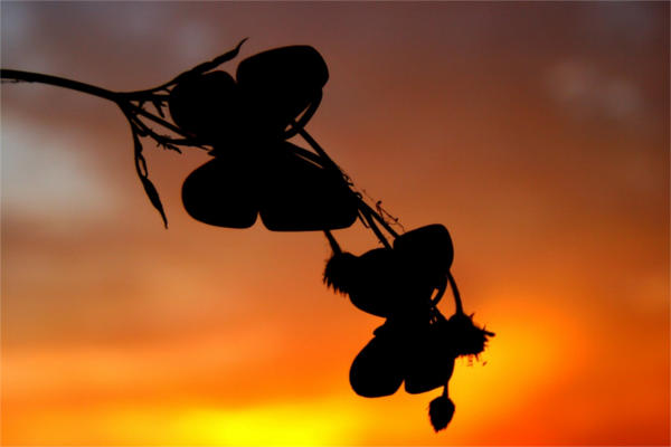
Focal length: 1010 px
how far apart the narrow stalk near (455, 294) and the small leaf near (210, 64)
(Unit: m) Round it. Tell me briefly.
About 0.08 m, straight-line.

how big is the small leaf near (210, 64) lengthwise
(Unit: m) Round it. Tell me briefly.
It measures roughly 0.02 m.

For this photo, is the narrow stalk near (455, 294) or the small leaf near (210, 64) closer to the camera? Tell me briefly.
The small leaf is closest.

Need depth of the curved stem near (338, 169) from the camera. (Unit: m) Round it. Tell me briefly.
0.21 m from the camera.

